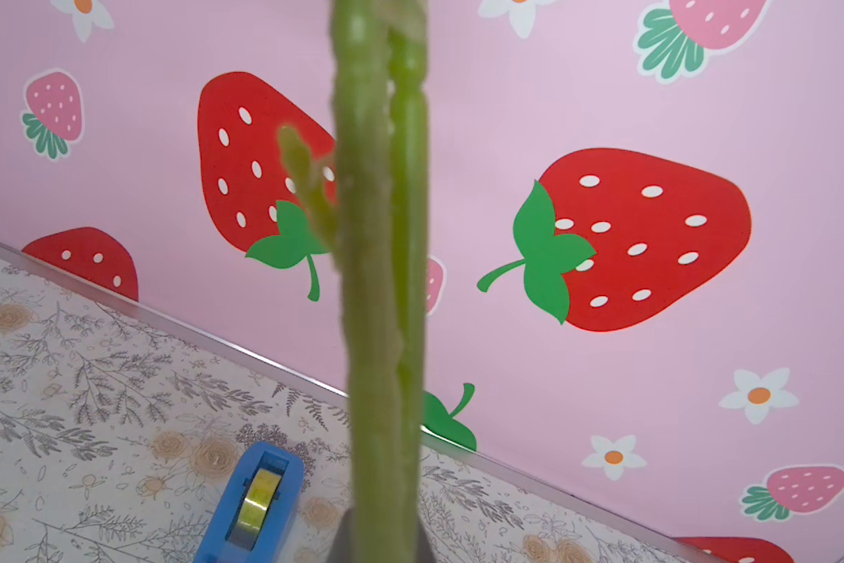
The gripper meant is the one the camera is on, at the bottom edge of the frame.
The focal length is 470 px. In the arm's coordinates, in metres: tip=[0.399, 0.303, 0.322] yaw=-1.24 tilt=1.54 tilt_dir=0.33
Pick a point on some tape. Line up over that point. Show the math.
Tape: pixel (242, 548)
Spot straight below the gripper: below the picture
Offset right in the picture ≈ -0.031 m
Offset up in the picture ≈ 0.156 m
Picture right, in the arm's axes = (cos(yaw), sin(yaw)) = (cos(-1.24), sin(-1.24)) = (0.325, -0.946)
Picture up, in the arm's axes = (-sin(yaw), cos(yaw)) = (0.946, 0.325)
Move = offset right × picture right + offset up × picture up = -0.031 × (0.325, -0.946) + 0.156 × (0.946, 0.325) = (0.138, 0.080) m
Goal = tip + move = (0.399, 0.303) + (0.138, 0.080) = (0.537, 0.383) m
Length of the move = √(0.138² + 0.080²) = 0.160 m
Lined up before moving (within 0.02 m)? 0.160 ≥ 0.02, so no
